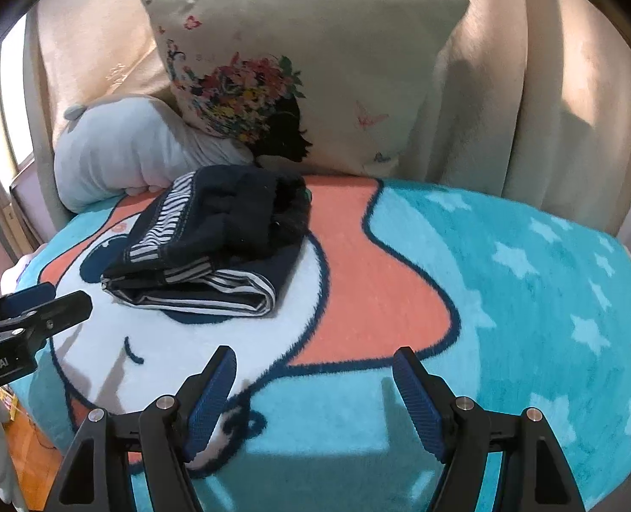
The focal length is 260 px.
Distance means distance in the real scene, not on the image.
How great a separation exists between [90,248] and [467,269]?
45.4 centimetres

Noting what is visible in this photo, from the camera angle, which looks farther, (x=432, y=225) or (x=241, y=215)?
(x=432, y=225)

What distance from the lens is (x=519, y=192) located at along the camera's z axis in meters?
0.313

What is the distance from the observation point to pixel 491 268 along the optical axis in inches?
8.18

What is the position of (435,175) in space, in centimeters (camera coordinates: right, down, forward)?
(17.6, -12.2, 34.8)

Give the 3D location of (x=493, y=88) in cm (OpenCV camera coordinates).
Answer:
(22.1, -21.6, 22.1)

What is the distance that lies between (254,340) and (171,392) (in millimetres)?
68

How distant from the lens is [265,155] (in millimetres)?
322

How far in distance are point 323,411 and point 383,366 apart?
4.6 cm

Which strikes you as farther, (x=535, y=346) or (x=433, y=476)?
(x=535, y=346)

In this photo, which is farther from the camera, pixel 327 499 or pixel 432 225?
pixel 432 225

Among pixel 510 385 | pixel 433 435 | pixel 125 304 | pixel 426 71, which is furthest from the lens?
pixel 426 71

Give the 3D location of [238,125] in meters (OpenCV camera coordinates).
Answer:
(-0.093, -0.160, 0.282)

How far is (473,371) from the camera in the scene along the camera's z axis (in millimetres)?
136

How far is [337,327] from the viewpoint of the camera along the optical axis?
0.171 meters

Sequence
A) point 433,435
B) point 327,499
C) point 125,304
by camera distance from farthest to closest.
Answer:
point 125,304 > point 327,499 > point 433,435

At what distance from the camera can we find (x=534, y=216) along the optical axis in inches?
10.97

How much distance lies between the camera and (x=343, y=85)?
22.4 cm

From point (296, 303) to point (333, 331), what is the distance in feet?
0.118

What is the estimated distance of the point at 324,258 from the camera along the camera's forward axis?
0.734ft

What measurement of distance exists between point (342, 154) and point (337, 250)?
5.60 inches

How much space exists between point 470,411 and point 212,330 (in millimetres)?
164

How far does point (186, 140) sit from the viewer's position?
1.039 ft
